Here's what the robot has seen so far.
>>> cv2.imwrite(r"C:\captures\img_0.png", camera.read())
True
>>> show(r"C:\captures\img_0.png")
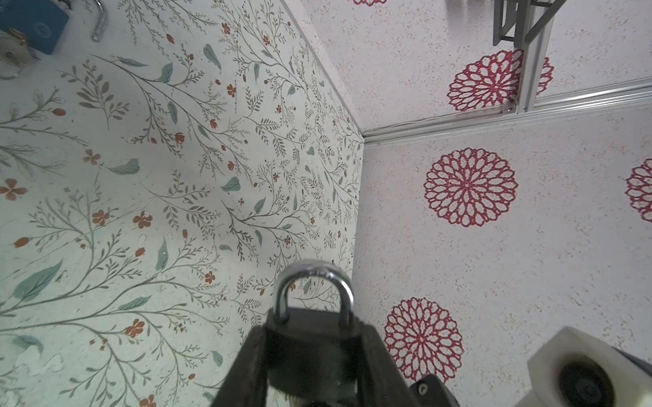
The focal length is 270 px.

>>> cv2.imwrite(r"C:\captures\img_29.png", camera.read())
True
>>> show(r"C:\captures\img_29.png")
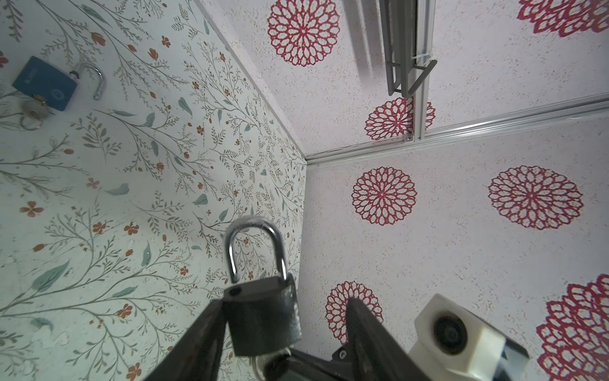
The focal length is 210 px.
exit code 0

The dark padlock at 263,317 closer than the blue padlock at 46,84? Yep
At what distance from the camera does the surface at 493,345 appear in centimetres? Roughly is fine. Roughly 11 centimeters
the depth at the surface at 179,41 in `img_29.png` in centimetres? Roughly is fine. Roughly 39 centimeters
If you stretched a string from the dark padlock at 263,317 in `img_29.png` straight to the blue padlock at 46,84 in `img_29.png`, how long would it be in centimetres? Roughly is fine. Roughly 31 centimeters
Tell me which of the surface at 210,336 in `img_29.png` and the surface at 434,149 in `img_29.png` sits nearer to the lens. The surface at 210,336 in `img_29.png`
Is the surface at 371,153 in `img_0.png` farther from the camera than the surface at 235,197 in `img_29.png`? Yep
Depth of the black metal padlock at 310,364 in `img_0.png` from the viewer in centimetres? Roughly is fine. Roughly 8 centimeters
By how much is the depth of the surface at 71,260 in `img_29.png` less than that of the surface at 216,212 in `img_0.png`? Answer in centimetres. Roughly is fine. 11 centimeters
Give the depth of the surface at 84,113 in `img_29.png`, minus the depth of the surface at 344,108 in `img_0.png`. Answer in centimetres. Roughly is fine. -45 centimeters
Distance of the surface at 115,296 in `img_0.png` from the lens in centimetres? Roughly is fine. Roughly 24 centimeters
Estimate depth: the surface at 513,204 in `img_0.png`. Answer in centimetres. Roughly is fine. Roughly 64 centimeters
